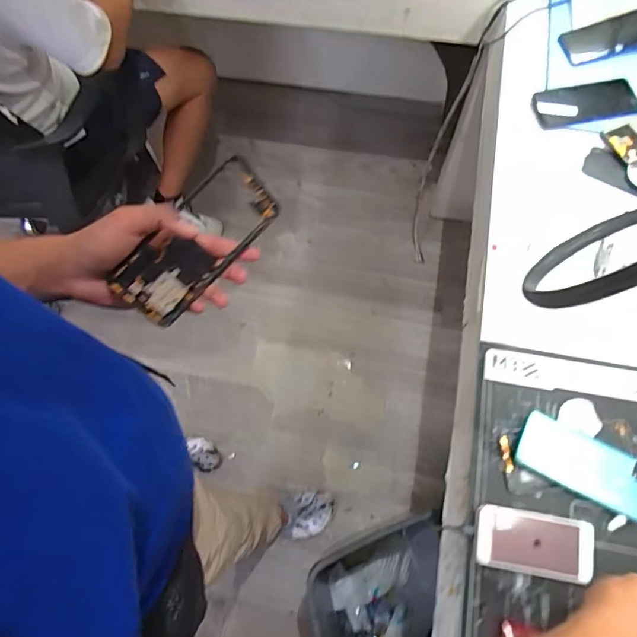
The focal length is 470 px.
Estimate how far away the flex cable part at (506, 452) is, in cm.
61.7
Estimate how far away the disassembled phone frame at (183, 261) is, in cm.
45.0
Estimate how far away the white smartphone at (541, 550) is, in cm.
57.5
